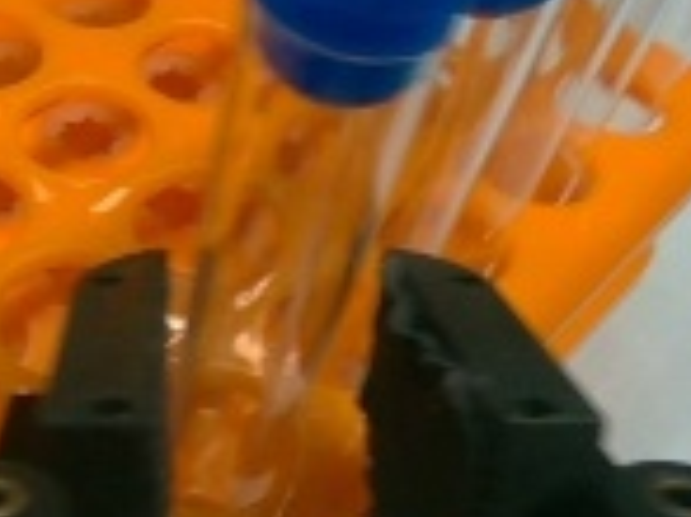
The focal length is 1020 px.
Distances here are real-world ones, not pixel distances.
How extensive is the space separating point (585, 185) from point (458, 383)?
8.0cm

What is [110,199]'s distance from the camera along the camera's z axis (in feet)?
0.430

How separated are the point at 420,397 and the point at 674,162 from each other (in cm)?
9.1

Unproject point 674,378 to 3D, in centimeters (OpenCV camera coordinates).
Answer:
(5.9, 2.2, 20.0)

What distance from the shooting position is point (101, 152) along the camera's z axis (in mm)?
142

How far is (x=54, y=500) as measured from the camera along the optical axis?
0.066 metres

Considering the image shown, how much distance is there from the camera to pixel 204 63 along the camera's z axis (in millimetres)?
158

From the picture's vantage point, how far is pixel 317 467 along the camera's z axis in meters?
0.100

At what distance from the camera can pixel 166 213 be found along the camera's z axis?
0.137 m

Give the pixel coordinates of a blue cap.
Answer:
(345, 96)

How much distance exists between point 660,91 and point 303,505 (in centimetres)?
10.1

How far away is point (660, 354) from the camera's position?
7.96 inches

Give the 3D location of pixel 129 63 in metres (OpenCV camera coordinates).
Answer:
(-0.032, -0.029, 0.149)

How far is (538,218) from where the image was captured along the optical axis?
0.481 ft

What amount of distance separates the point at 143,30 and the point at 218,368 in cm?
8.3

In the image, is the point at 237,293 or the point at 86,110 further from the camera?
the point at 86,110
